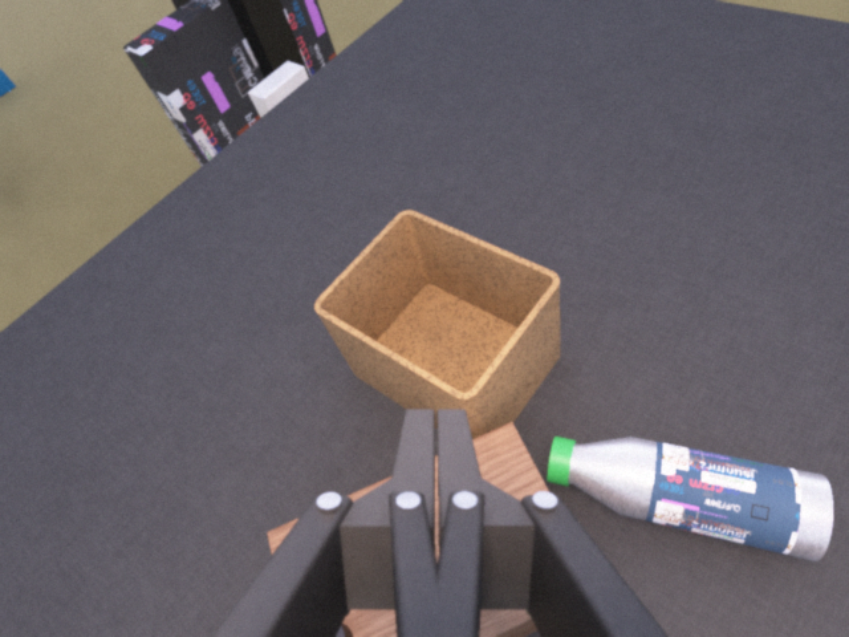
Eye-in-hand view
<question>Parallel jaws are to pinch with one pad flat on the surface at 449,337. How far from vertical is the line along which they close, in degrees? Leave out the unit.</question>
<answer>0</answer>
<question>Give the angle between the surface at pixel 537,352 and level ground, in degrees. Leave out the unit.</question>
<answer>90</answer>
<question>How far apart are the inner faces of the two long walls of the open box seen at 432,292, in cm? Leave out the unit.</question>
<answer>10.1</answer>
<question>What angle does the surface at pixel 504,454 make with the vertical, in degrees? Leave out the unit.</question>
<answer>90</answer>
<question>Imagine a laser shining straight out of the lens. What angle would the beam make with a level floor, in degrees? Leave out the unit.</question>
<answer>54</answer>
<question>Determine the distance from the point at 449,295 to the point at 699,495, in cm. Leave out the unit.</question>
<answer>25.0</answer>
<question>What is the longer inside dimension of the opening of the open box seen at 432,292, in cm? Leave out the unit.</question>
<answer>13.1</answer>
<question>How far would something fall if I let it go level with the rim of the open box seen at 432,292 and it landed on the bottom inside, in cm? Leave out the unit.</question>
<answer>8.8</answer>
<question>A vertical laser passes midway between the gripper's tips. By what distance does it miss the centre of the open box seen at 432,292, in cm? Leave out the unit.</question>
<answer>18.5</answer>
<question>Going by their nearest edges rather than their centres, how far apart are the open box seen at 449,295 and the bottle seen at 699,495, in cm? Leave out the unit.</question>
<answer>3.8</answer>
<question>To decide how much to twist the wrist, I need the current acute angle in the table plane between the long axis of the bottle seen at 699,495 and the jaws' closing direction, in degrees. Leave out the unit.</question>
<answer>18</answer>
